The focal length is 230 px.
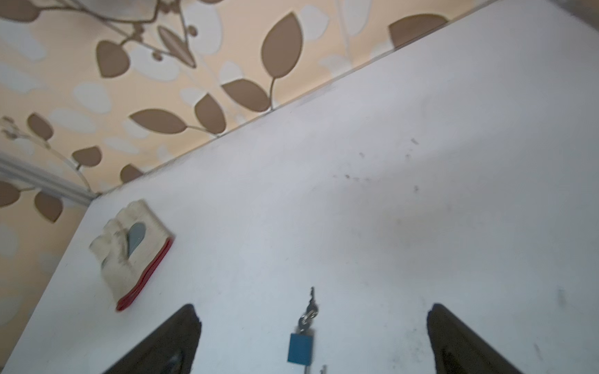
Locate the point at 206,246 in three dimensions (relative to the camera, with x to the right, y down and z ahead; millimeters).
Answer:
(-153, 93, 398)

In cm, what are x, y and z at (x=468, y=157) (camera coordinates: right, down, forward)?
(19.5, -3.2, 25.4)

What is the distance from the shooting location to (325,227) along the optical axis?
30.3cm

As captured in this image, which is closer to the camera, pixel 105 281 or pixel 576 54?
pixel 576 54

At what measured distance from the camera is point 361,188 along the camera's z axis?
305 mm

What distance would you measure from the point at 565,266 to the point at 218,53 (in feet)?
1.77

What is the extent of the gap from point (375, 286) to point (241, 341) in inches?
6.86

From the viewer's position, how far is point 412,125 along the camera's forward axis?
1.021 feet

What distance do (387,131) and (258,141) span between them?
25.4cm

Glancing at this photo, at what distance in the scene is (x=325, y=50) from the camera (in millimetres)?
437

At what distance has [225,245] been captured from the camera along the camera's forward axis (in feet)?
1.24

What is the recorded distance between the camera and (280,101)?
1.703 ft

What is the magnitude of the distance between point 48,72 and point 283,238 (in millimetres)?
545

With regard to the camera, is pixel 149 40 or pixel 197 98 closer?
pixel 149 40

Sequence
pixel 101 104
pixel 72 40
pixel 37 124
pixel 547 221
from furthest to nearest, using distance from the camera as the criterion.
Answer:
1. pixel 37 124
2. pixel 101 104
3. pixel 72 40
4. pixel 547 221

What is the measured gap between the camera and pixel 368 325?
0.23 m

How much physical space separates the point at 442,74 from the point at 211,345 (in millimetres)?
471

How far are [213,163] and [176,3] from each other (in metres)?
0.26

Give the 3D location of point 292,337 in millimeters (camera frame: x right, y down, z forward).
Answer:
(-6, 152, 251)

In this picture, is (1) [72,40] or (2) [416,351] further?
(1) [72,40]

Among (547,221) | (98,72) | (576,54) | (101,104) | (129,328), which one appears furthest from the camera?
(101,104)

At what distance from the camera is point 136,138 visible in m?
0.60

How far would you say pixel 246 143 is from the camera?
49.1 centimetres
